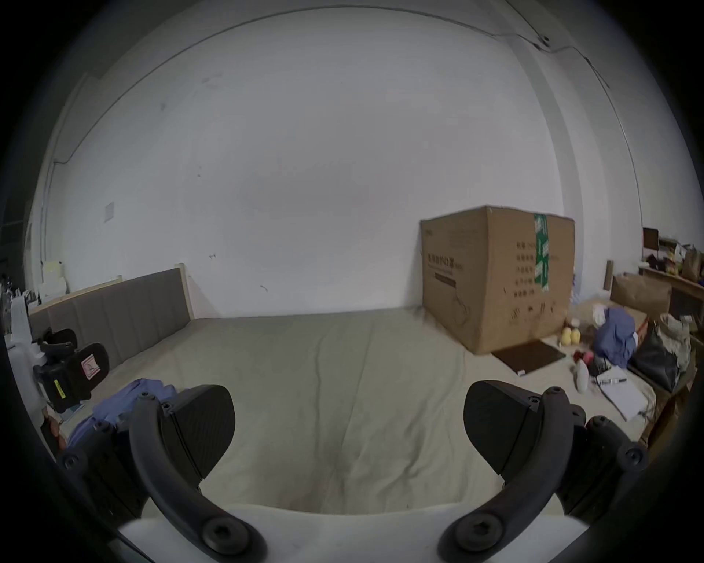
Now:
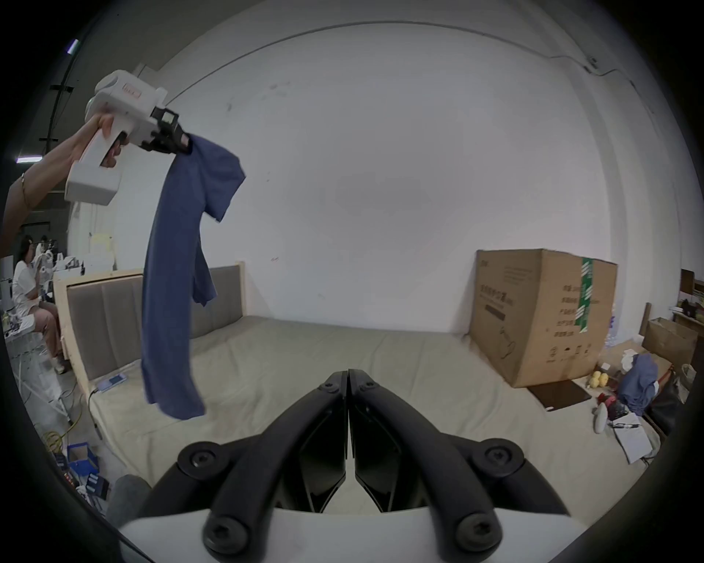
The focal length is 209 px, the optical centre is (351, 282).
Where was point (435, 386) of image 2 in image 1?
[388, 365]
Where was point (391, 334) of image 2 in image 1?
[340, 317]
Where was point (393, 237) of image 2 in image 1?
[330, 216]
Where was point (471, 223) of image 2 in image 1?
[411, 193]
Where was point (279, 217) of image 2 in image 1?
[213, 211]
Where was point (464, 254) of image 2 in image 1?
[406, 225]
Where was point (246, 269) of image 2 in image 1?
[187, 271]
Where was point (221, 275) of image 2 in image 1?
[161, 280]
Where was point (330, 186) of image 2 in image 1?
[261, 171]
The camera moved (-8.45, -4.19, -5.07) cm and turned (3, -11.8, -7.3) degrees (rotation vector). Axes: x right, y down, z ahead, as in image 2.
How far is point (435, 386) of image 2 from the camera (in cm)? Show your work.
Match in image 1: (388, 365)
Lens distortion: too large to triangulate
Depth ≈ 62.3 cm
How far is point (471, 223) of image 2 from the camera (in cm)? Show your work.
Match in image 1: (411, 193)
Lens distortion: too large to triangulate
Depth ≈ 104.5 cm
